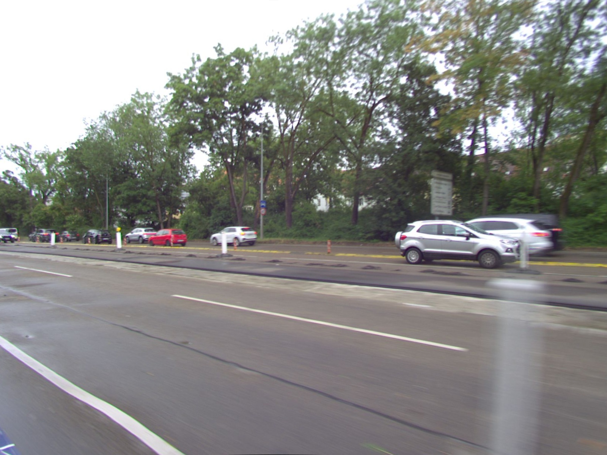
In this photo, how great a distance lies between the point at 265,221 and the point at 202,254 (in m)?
14.9

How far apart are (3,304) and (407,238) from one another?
1244cm

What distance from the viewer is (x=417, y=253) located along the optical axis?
47.1ft

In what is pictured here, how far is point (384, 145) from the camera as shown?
24131 mm

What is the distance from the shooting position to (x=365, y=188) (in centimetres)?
2513

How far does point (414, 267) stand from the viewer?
519 inches

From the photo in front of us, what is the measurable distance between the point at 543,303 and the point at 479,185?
71.0 feet

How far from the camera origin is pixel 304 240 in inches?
1189

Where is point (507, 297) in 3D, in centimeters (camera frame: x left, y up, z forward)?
(-409, -137, 794)

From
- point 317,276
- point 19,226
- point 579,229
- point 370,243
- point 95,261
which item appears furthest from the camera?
point 19,226

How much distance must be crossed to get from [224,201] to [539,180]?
25.8m

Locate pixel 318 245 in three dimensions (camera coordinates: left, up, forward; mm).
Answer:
(-1007, -1283, 27080)

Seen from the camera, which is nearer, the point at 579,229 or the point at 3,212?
the point at 579,229

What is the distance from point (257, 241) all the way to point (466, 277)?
778 inches

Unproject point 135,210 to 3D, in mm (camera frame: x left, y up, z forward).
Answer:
(19790, 1941, 43192)

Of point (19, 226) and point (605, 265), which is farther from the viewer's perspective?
point (19, 226)

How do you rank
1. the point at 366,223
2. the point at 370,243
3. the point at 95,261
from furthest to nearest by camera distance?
the point at 366,223 → the point at 370,243 → the point at 95,261

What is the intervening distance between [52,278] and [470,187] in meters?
22.8

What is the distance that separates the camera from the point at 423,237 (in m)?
14.2

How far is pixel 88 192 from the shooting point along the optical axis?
51.2 meters

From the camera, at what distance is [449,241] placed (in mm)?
13672

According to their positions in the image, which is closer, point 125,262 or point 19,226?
point 125,262

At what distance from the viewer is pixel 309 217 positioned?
31.4 m
